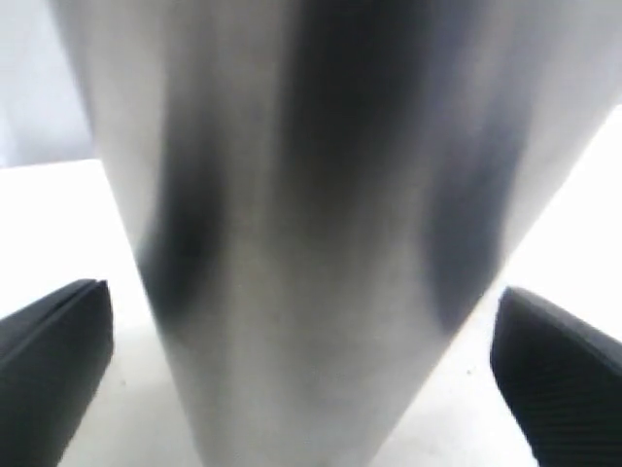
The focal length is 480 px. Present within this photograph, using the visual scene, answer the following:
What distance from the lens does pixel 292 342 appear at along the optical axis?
0.076 m

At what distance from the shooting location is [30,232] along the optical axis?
21.3cm

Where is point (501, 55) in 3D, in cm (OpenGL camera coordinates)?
(1.9, 1.5, -4.7)

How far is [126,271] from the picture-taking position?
0.199m

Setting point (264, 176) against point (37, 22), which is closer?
point (264, 176)

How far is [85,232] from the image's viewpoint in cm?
21.5

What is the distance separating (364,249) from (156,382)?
0.418 feet

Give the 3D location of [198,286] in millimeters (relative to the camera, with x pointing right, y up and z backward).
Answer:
(-17, -12, -75)

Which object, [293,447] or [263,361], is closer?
[263,361]

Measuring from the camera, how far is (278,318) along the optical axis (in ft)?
0.238

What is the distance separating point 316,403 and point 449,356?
10.3 centimetres

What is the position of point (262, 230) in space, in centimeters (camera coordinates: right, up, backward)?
(-0.6, -0.2, -6.1)

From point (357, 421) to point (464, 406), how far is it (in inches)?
3.14

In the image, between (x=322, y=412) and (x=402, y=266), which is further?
(x=322, y=412)

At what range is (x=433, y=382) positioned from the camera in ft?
0.558

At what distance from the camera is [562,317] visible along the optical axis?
0.089m

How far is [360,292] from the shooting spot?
6.8cm

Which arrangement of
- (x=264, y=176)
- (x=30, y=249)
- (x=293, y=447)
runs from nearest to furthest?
(x=264, y=176) → (x=293, y=447) → (x=30, y=249)

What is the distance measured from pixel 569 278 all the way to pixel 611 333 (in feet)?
0.095

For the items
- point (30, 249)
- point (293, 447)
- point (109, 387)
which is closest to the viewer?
point (293, 447)

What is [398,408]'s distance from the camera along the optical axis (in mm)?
110

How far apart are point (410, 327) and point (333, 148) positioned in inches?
1.55

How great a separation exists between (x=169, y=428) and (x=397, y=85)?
0.463ft
